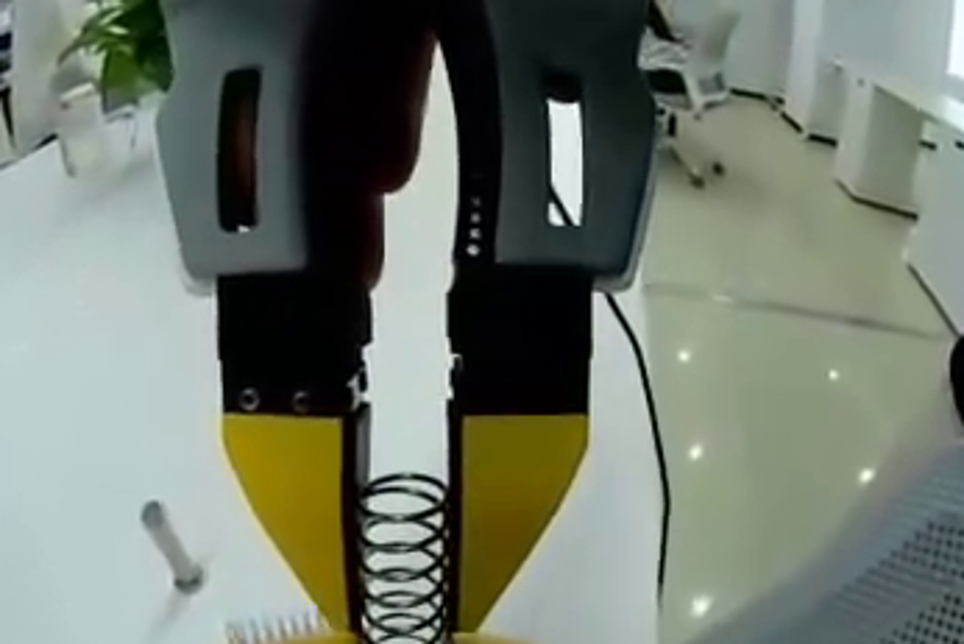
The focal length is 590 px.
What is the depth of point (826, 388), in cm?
157.2
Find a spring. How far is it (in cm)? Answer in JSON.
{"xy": [405, 578], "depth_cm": 10.3}
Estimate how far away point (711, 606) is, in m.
1.09
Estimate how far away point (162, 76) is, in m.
0.63
